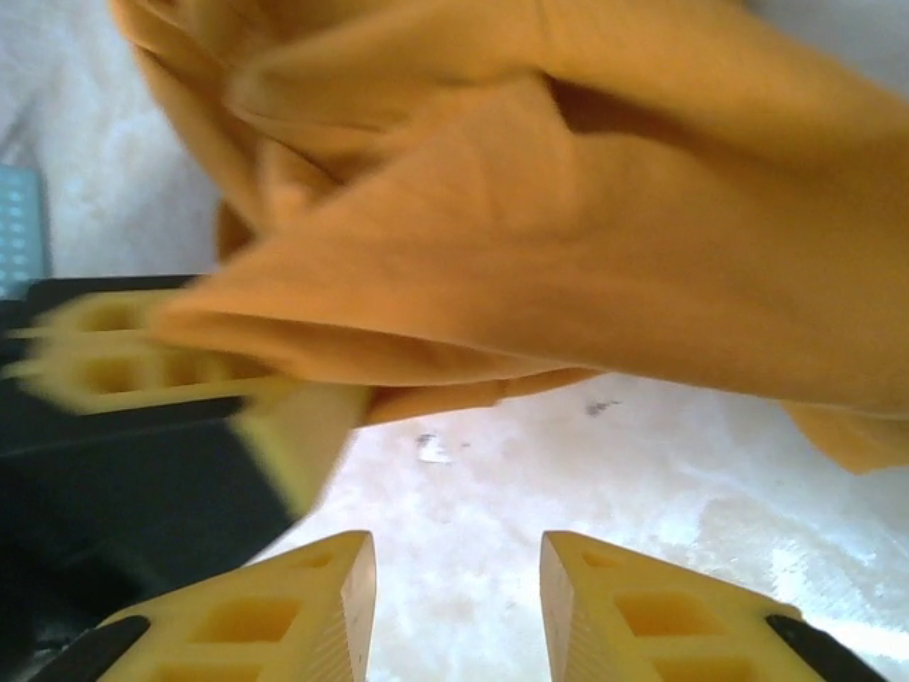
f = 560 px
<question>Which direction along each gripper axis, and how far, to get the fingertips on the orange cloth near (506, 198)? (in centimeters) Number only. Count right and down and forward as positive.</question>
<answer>0.9, -5.3, 3.4</answer>
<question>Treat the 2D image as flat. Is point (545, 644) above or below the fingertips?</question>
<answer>below</answer>
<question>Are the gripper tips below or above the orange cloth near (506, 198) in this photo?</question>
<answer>below</answer>
